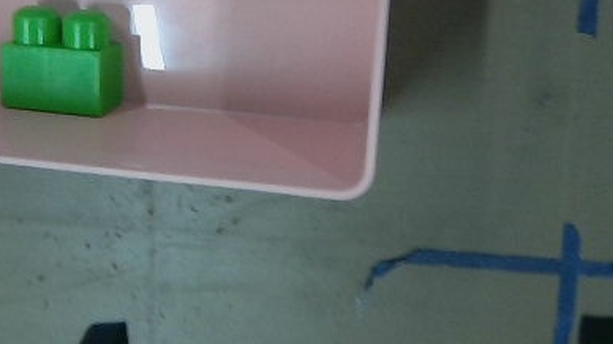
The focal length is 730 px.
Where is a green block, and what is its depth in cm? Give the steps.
Position in the image: (59, 67)
Edges: (0, 56), (122, 66)
Apparent size = sqrt((122 - 0)^2 + (66 - 56)^2) = 122 px
Physical size ≈ 6.9 cm
Distance from the camera = focal length * physical size / apparent size = 730 * 6.9 / 122 = 41.3 cm
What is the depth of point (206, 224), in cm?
45.6
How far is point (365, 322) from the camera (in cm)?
44.9
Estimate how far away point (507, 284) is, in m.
0.429
